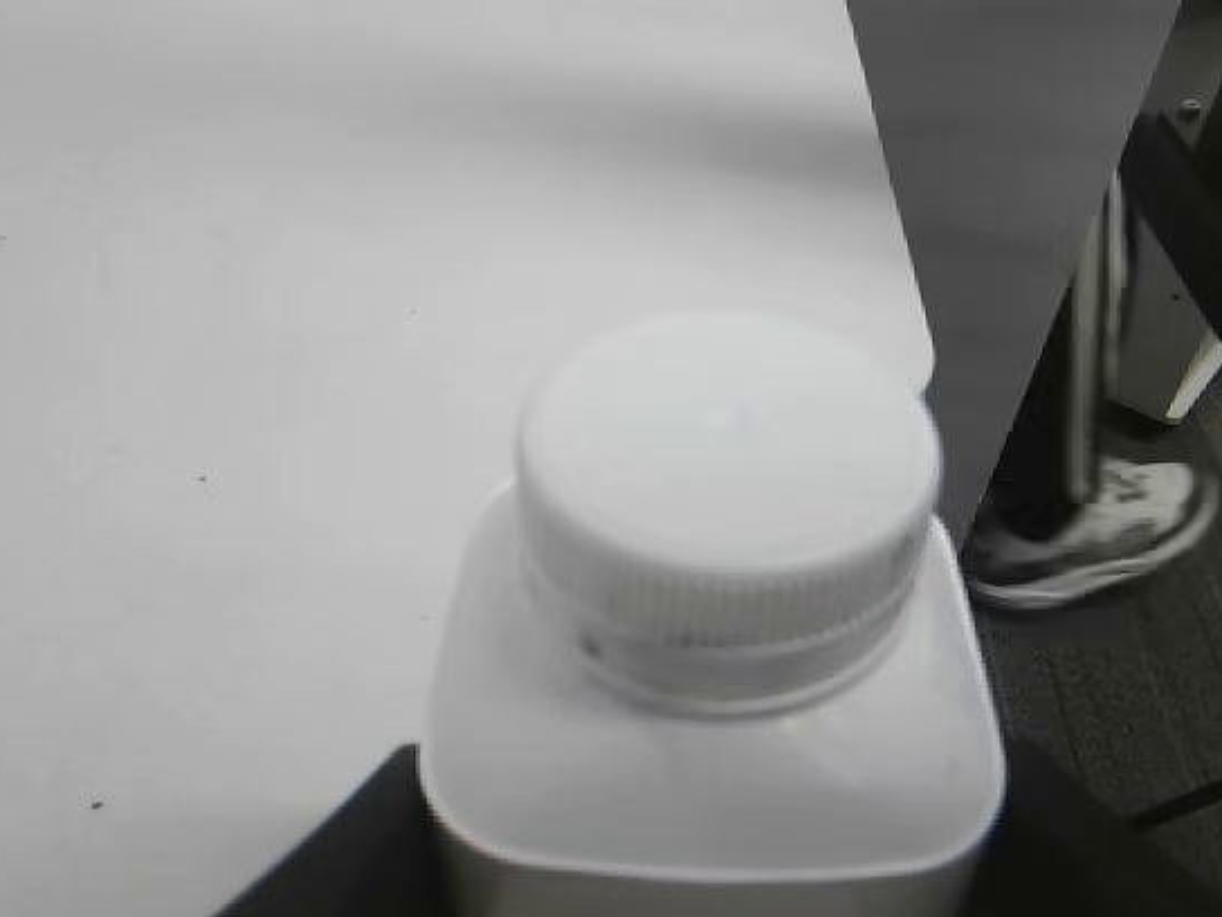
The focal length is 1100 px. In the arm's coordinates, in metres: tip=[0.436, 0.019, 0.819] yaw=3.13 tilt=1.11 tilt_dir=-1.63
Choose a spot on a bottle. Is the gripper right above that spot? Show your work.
Bottle: pixel (715, 776)
Going straight down, the gripper lands at: (714, 829)
Gap right in the image ~ -0.003 m
Gap up in the image ~ -0.006 m, after correcting for the viewing angle (in raw pixels, the point is above the landing spot)
Image right, in the arm's axes = (cos(yaw), sin(yaw)) = (cos(3.13), sin(3.13)) = (-1.000, 0.012)
Image up, in the arm's axes = (-sin(yaw), cos(yaw)) = (-0.012, -1.000)
Move = gap right * image right + gap up * image up = -0.003 * (-1.000, 0.012) + (-0.006) * (-0.012, -1.000) = (0.003, 0.006) m
Goal = tip + move = (0.436, 0.019) + (0.003, 0.006) = (0.439, 0.025) m
Length of the move = sqrt(0.003**2 + 0.006**2) = 0.007 m
Lined up (within 0.02 m)? 0.007 < 0.02, so yes
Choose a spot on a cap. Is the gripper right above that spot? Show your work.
Cap: pixel (728, 484)
Going straight down, the gripper lands at: (714, 829)
Gap right in the image ~ -0.004 m
Gap up in the image ~ 0.009 m
Image right, in the arm's axes = (cos(yaw), sin(yaw)) = (cos(3.13), sin(3.13)) = (-1.000, 0.012)
Image up, in the arm's axes = (-sin(yaw), cos(yaw)) = (-0.012, -1.000)
Move = gap right * image right + gap up * image up = -0.004 * (-1.000, 0.012) + 0.009 * (-0.012, -1.000) = (0.004, -0.009) m
Goal = tip + move = (0.436, 0.019) + (0.004, -0.009) = (0.440, 0.010) m
Length of the move = sqrt(0.004**2 + (-0.009)**2) = 0.010 m
Lined up (within 0.02 m)? 0.010 < 0.02, so yes
